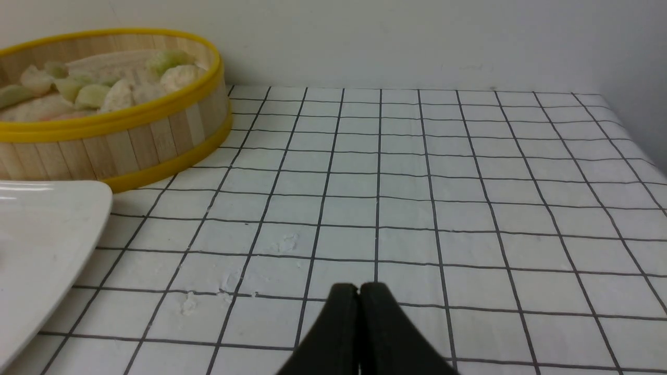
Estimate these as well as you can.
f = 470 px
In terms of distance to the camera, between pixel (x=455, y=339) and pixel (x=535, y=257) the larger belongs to pixel (x=535, y=257).
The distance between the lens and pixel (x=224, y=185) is 44.5 cm.
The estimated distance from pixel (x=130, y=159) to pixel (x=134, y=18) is 25.7 cm.
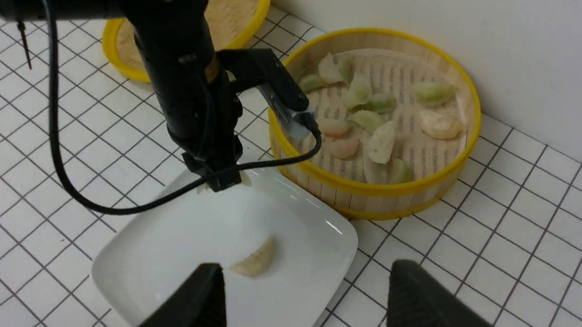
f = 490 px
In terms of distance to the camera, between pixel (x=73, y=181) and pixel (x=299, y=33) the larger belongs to pixel (x=299, y=33).
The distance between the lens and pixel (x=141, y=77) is 67.8 cm.
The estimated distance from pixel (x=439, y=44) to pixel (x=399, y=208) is 23.7 cm.
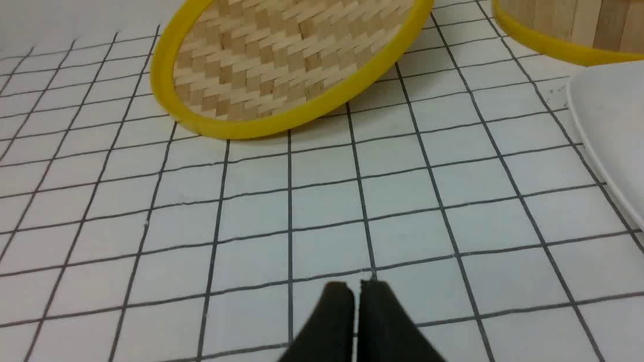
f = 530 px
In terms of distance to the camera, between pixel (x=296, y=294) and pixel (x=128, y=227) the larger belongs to pixel (x=128, y=227).
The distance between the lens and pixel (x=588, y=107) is 35.7 cm.
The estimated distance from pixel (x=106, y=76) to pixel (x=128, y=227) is 22.9 cm.
